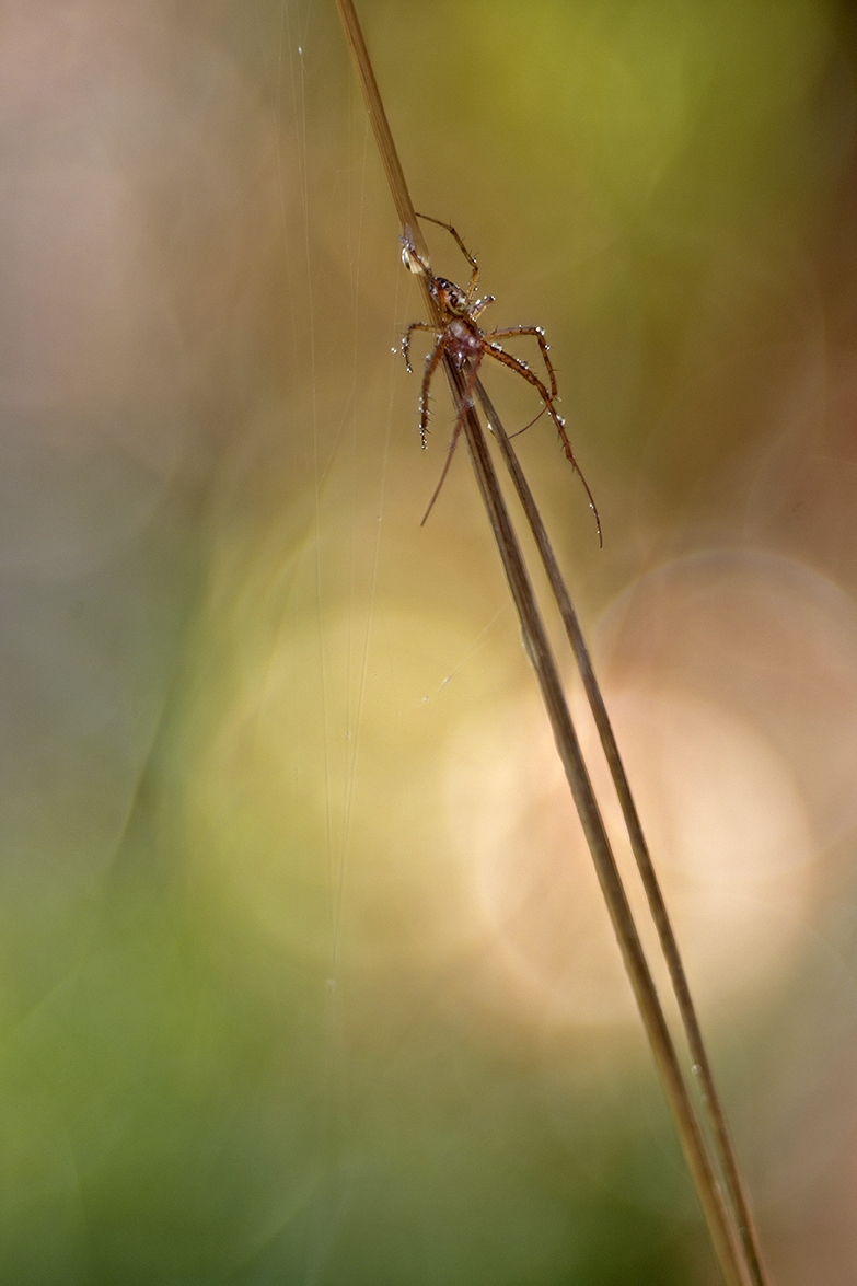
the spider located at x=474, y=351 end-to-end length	0.6 inches
